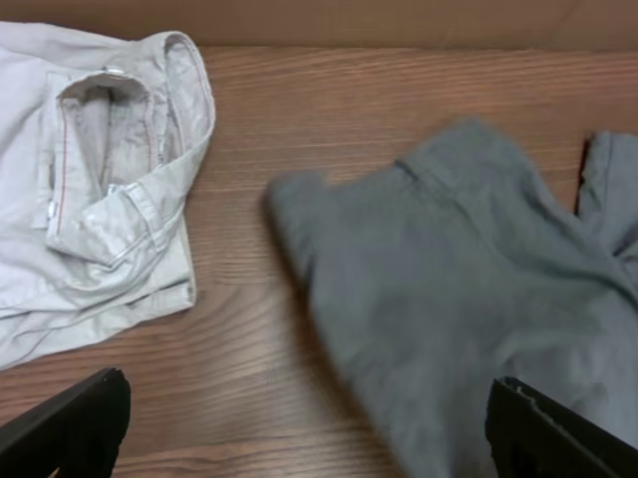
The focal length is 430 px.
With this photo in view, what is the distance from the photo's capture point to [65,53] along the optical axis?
0.368 m

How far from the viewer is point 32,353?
1.034 ft

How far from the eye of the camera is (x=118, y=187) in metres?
0.347

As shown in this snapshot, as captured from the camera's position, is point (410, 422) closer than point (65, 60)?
Yes

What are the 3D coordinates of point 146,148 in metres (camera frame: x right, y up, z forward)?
(-0.144, 0.076, 0.357)

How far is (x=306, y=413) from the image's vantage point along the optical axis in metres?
0.349

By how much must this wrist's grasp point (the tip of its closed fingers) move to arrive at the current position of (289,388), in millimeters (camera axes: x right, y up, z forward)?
(-22, -89, 258)

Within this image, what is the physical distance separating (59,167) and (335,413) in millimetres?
283

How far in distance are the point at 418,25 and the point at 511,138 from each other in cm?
15.8

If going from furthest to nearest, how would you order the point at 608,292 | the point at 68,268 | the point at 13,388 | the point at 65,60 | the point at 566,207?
the point at 566,207
the point at 608,292
the point at 65,60
the point at 13,388
the point at 68,268

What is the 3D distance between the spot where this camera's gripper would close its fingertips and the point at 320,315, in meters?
0.265

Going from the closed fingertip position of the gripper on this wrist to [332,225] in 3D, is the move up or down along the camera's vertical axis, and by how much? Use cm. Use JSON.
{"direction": "up", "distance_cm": 4.7}

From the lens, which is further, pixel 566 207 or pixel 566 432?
pixel 566 207

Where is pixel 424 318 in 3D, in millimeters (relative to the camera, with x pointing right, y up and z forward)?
(93, -70, 384)

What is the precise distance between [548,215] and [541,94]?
0.164 metres

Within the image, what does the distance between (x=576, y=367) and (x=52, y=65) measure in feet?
1.681

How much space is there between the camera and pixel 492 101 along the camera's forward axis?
0.485 meters

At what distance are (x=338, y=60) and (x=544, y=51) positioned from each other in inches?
10.26

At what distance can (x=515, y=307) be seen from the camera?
399 millimetres

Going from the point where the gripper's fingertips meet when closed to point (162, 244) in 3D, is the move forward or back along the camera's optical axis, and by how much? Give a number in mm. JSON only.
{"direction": "forward", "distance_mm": 225}

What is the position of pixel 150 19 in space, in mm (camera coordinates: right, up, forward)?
(-159, 208, 404)

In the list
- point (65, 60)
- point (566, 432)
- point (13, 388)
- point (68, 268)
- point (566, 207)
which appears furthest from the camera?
point (566, 207)

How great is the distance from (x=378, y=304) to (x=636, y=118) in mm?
402

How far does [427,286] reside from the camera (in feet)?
1.302

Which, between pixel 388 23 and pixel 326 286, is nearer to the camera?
pixel 326 286

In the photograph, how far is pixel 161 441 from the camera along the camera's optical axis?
0.325 metres

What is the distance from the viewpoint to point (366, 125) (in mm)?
447
